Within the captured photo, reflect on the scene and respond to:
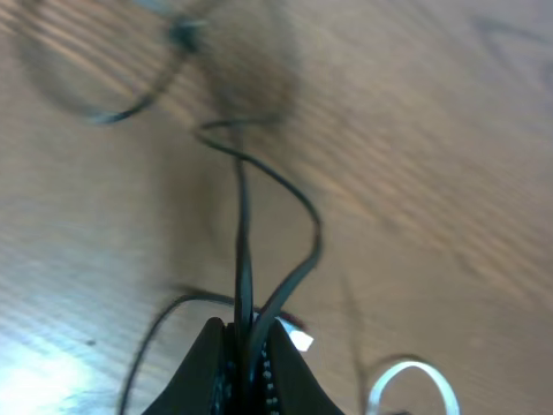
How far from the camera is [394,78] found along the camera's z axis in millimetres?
351

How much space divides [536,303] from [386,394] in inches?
7.18

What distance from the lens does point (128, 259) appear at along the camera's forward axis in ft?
0.81

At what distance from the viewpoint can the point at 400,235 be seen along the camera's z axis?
32.9 cm

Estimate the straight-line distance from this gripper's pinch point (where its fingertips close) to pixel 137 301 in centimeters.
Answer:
17.6

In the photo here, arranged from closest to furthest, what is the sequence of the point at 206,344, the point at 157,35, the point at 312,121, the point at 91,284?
the point at 206,344
the point at 91,284
the point at 157,35
the point at 312,121

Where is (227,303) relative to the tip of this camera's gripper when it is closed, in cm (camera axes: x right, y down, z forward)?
(-2.7, 3.5, 17.3)

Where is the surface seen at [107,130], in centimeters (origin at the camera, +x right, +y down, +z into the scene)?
(-11.9, -5.4, 25.4)

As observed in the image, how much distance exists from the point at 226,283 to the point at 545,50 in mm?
429

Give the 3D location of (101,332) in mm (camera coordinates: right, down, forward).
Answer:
(-114, 82, 235)

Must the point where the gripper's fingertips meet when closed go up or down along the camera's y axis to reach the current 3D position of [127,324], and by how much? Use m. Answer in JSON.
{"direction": "down", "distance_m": 0.044}

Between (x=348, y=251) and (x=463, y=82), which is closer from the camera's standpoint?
(x=348, y=251)

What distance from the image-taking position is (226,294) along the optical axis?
0.27 meters

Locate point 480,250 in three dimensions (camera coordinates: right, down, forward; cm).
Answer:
(18.7, 4.0, 35.8)

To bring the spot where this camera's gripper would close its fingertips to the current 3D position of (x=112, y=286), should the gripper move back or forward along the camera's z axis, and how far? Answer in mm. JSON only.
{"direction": "forward", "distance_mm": 147}

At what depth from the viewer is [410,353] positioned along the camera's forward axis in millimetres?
316

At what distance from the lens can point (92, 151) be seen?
24.9 cm

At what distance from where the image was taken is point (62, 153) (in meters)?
0.24

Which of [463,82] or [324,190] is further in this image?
[463,82]

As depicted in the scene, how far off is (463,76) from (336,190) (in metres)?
0.19

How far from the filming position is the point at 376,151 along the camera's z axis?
332 mm

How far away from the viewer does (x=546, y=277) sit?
383 millimetres

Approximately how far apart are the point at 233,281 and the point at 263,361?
0.637 feet

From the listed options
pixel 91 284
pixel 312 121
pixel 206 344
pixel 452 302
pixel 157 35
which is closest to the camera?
pixel 206 344

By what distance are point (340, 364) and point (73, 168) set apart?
243 mm

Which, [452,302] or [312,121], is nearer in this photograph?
[312,121]

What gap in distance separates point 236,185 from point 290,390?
0.23m
